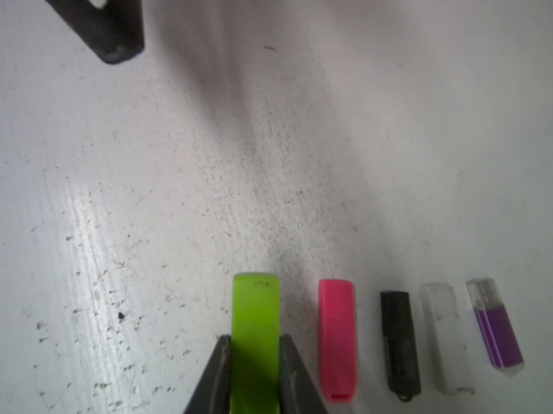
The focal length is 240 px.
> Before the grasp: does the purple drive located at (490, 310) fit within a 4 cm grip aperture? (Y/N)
Y
